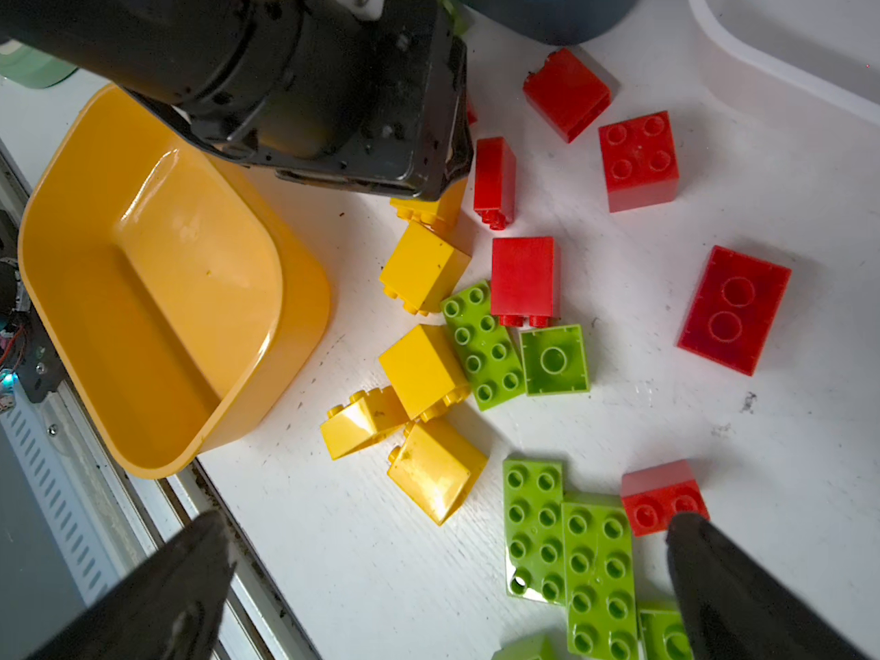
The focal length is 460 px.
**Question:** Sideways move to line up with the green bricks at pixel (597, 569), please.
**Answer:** Right by 7.6 cm

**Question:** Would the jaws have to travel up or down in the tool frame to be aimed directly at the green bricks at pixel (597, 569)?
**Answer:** Down

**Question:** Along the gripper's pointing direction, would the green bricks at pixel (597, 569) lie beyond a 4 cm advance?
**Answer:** Yes

